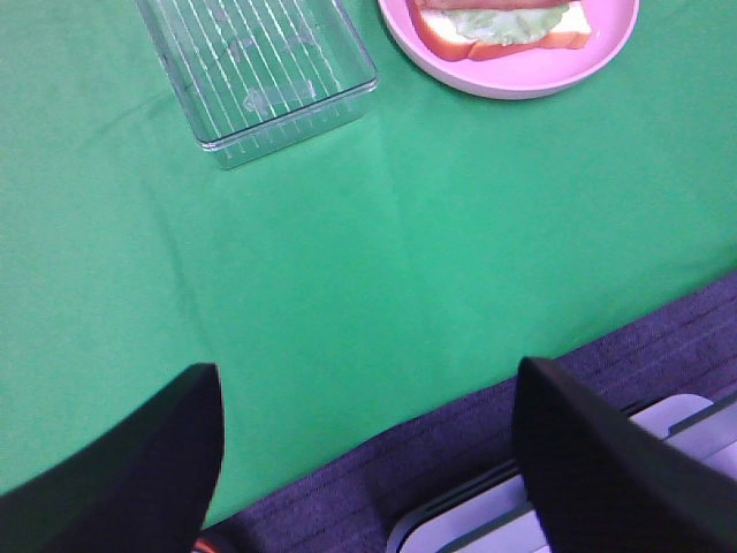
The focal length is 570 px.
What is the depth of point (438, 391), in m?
0.38
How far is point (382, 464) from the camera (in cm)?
106.3
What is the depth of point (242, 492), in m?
0.35
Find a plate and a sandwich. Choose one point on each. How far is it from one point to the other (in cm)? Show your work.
Plate: pixel (533, 74), depth ≈ 45.5 cm
Sandwich: pixel (458, 29), depth ≈ 44.0 cm
Gap in the image plane ≈ 6.9 cm
Depth gap = 45.5 − 44.0 = 1.5 cm
Distance = √(gap in the image plane² + depth gap²) = √(6.9² + 1.5²) = 7.1 cm
